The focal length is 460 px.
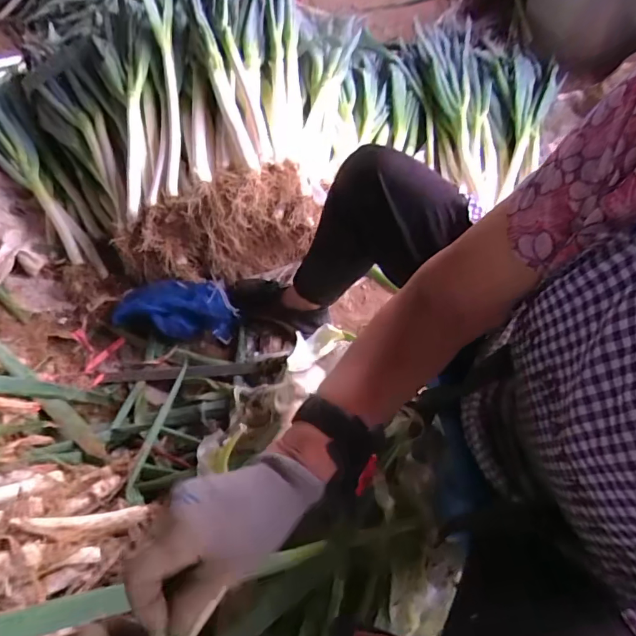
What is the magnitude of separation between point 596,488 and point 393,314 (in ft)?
0.58

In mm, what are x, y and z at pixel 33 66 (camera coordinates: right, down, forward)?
(-775, -684, 1251)

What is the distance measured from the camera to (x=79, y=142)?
110.5 cm

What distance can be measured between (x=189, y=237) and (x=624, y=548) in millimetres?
835

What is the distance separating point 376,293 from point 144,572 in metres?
0.78

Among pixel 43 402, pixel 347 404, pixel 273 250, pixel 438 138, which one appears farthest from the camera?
pixel 438 138

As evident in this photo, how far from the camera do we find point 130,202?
3.565 ft

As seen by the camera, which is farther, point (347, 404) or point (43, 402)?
point (43, 402)

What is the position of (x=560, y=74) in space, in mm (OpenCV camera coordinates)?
(721, -726, 1368)

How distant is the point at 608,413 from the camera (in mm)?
244

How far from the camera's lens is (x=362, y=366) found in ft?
1.18

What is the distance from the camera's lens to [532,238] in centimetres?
29.2

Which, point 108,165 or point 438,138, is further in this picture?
point 438,138

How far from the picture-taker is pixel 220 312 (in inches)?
35.12

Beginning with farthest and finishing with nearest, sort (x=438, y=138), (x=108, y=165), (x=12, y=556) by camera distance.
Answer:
(x=438, y=138) > (x=108, y=165) > (x=12, y=556)

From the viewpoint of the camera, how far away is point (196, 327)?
0.90 m

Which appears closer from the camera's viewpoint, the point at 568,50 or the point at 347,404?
the point at 347,404

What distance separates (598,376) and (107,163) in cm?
113.2

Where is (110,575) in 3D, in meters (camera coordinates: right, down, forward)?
(-0.255, 0.316, 0.565)

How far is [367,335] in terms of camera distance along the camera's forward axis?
0.37 meters

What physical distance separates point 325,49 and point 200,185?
0.59 meters

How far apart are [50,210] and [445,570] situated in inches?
43.60

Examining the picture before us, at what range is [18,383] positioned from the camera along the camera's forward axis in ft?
2.57
